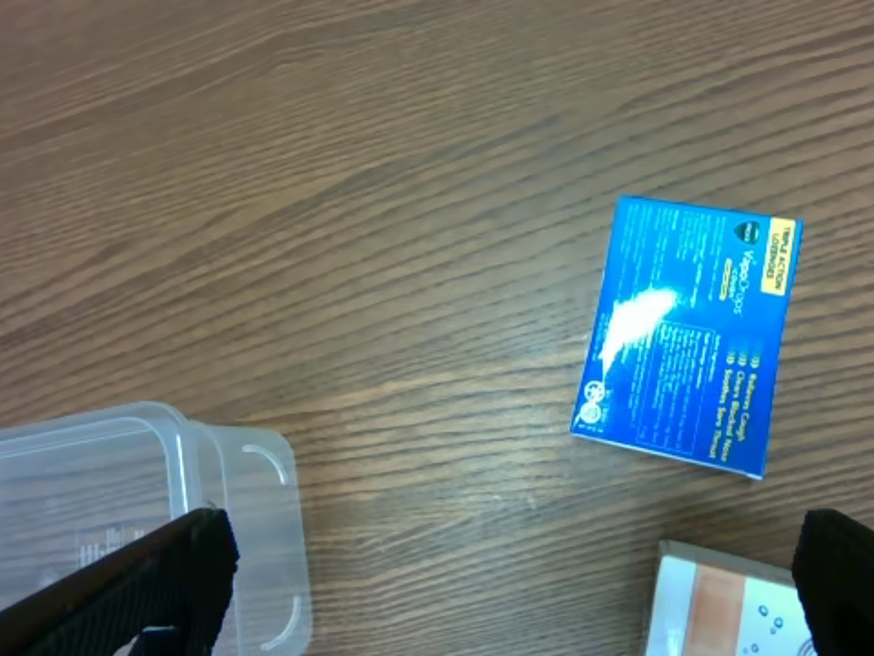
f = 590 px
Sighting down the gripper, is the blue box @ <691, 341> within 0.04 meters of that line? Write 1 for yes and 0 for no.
0
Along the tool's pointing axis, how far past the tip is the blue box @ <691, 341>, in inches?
Something like 6 inches.
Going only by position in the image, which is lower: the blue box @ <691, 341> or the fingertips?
In the image, the fingertips appear lower than the blue box @ <691, 341>.
